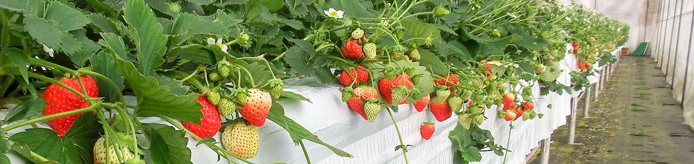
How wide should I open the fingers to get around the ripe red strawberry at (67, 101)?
~28 mm
